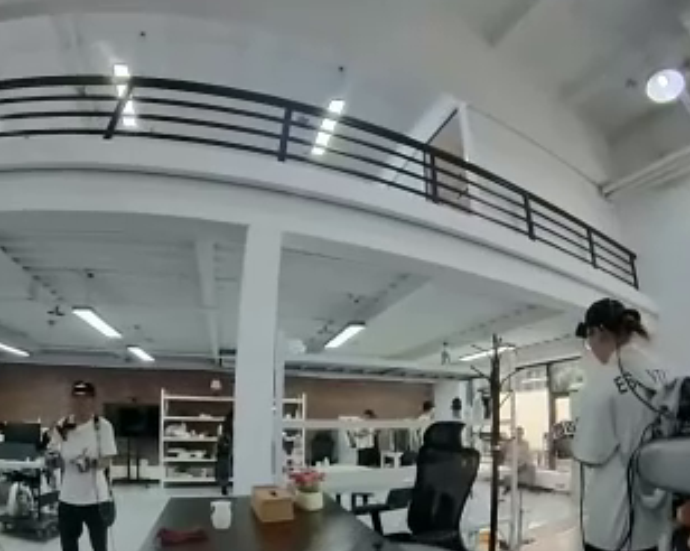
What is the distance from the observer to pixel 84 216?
183.1 centimetres

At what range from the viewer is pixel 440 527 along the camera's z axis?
134.1cm

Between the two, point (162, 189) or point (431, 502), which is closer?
point (431, 502)

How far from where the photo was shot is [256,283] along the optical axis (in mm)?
1961

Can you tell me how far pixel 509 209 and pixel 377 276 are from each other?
61.94 inches

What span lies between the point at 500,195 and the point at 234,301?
312.6 centimetres

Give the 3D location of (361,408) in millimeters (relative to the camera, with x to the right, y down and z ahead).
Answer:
(287, 2417, 5836)

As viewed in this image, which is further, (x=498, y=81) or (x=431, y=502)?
(x=498, y=81)

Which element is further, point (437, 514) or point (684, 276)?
point (684, 276)

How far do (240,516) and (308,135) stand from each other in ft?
9.102

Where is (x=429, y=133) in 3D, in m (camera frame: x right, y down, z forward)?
(1.071, -1.940, 4.561)

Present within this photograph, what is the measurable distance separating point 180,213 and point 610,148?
642.2 centimetres

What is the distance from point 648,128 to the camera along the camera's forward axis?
14.185 ft

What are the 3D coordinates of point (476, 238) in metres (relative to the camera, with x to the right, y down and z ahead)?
(1.007, -0.322, 2.604)

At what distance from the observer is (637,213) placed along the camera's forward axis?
4532 millimetres

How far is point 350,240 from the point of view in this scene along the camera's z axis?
227.0 cm

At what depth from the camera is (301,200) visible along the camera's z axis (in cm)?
225.7

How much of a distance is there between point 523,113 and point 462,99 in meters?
0.988

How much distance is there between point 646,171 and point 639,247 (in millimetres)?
1168

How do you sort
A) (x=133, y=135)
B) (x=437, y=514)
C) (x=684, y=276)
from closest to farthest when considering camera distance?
(x=437, y=514) < (x=133, y=135) < (x=684, y=276)

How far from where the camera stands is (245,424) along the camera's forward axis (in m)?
1.635

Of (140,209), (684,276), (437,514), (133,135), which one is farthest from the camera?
(684,276)

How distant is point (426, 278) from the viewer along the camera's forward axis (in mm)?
2944
